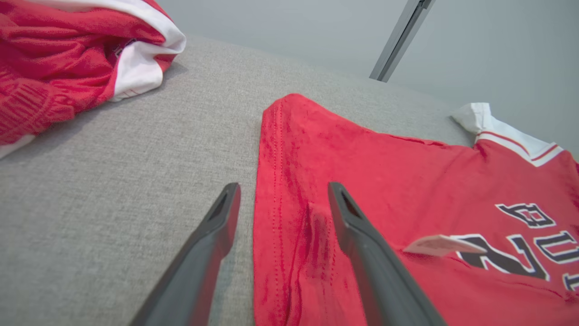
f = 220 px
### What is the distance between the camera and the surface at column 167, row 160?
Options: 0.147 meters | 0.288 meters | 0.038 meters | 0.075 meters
0.147 meters

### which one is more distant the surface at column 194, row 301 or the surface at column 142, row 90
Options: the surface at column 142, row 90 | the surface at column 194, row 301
the surface at column 142, row 90

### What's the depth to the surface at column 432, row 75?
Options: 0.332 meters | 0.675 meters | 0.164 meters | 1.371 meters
0.675 meters

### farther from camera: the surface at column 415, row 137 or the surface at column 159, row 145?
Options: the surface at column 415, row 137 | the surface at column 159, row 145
the surface at column 415, row 137

